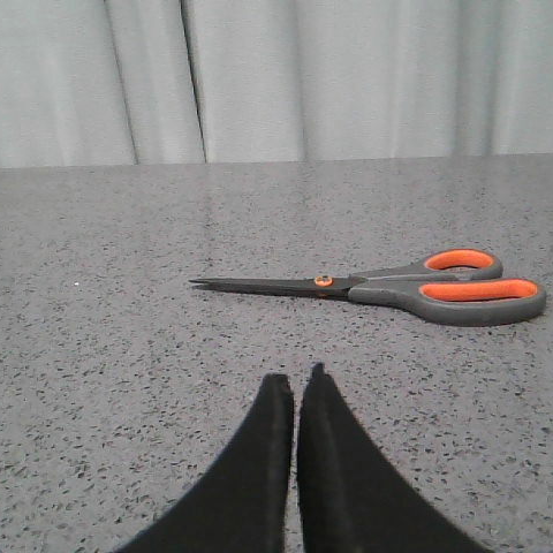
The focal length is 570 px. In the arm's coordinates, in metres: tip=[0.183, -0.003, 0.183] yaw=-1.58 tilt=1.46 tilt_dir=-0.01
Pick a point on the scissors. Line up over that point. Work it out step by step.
Scissors: at (413, 287)
Where the gripper would land: below the picture
Gap right in the picture ≈ 0.067 m
Gap up in the picture ≈ 0.188 m
Picture right, in the arm's axes = (cos(yaw), sin(yaw)) = (cos(-1.58), sin(-1.58)) = (-0.009, -1.000)
Picture up, in the arm's axes = (-sin(yaw), cos(yaw)) = (1.000, -0.009)
Move = gap right × picture right + gap up × picture up = 0.067 × (-0.009, -1.000) + 0.188 × (1.000, -0.009) = (0.187, -0.069) m
New position = tip + move = (0.183, -0.003) + (0.187, -0.069) = (0.370, -0.072) m
Length of the move = √(0.187² + (-0.069)²) = 0.199 m
Lined up before moving (within 0.02 m)? 0.199 ≥ 0.02, so no
